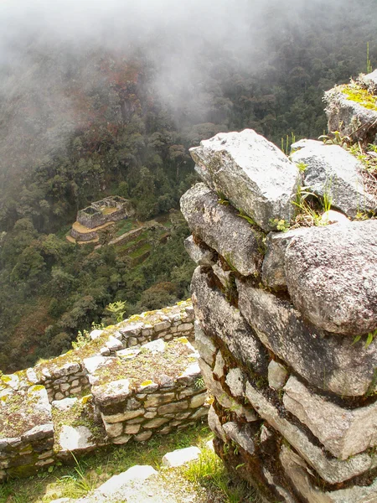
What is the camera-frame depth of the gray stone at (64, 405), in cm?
470.3
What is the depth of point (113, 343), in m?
5.832
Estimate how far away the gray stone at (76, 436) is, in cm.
425.0
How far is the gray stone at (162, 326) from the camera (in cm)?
641.8
